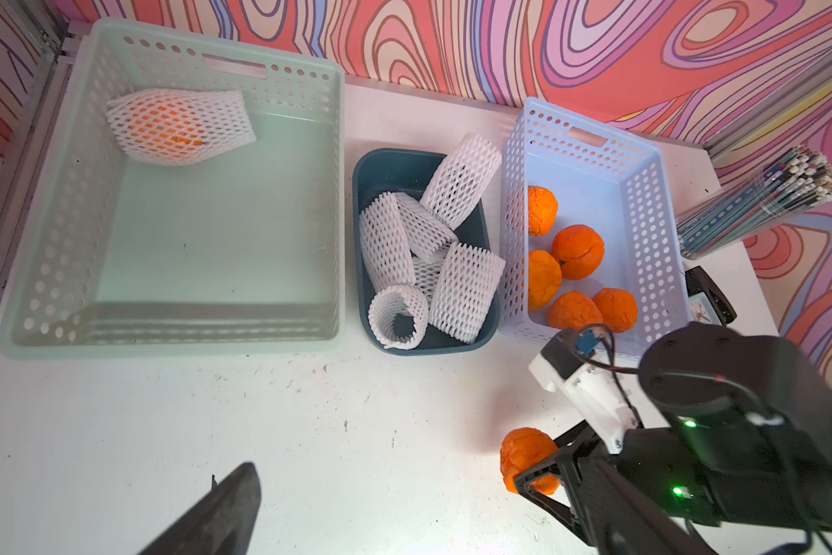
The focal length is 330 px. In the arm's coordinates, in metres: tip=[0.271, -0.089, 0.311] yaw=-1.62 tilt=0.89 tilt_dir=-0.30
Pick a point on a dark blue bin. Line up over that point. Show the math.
Dark blue bin: at (370, 170)
Where the gripper would land: (340, 448)
Gap right in the image ≈ 0.008 m
Gap up in the image ≈ 0.305 m
Image right, in the arm's axes = (cos(yaw), sin(yaw)) = (cos(-1.62), sin(-1.62)) = (-0.049, -0.999)
Image up, in the arm's axes = (-sin(yaw), cos(yaw)) = (0.999, -0.049)
Move = gap right × image right + gap up × image up = 0.008 × (-0.049, -0.999) + 0.305 × (0.999, -0.049) = (0.304, -0.023) m
Target = tip + move = (0.271, -0.089) + (0.304, -0.023) = (0.575, -0.112) m
Distance to move = √(0.304² + (-0.023)²) = 0.305 m
Lined up before moving (within 0.02 m)? 0.305 ≥ 0.02, so no
